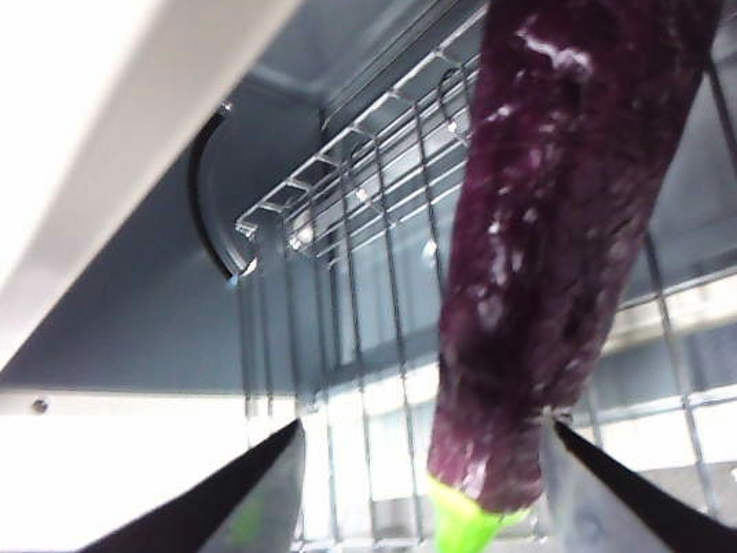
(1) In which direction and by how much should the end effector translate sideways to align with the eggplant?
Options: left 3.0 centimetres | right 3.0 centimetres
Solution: right 3.0 centimetres
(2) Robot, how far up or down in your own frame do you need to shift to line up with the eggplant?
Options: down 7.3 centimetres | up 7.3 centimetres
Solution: up 7.3 centimetres
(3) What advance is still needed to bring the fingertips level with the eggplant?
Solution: 0.9 centimetres
